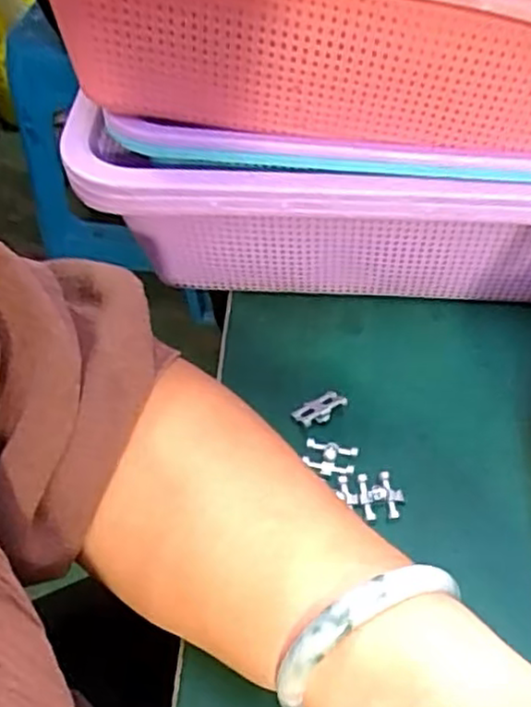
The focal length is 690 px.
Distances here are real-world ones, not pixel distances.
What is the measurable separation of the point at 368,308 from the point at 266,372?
0.073 m

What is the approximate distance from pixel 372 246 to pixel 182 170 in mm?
95

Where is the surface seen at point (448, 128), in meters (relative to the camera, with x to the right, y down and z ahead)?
(0.080, -0.093, 0.313)

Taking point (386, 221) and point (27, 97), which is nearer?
point (386, 221)

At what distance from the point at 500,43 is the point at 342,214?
0.087 m

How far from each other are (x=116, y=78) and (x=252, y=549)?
0.661 ft

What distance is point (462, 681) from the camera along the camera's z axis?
0.171 meters

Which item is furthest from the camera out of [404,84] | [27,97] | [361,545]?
[27,97]

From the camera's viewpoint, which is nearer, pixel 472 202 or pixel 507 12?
pixel 507 12

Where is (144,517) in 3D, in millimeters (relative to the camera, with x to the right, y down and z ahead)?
(-42, 58, 237)

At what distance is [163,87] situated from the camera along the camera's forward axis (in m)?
0.310

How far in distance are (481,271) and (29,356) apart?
236 mm

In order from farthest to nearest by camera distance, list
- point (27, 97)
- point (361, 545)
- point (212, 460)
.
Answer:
point (27, 97)
point (212, 460)
point (361, 545)

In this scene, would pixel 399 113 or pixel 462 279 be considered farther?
pixel 462 279

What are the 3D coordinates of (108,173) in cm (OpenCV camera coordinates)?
(-6.7, -7.5, 32.5)

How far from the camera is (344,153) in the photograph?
1.024ft

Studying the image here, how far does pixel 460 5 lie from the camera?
0.259 m

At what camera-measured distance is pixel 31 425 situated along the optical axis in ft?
0.740

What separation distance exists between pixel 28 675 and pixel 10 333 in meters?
0.106

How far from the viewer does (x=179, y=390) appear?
26.9 cm

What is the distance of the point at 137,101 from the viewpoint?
31.7 centimetres

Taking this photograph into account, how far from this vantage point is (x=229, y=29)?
28.0cm

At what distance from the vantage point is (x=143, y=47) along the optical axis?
294 mm
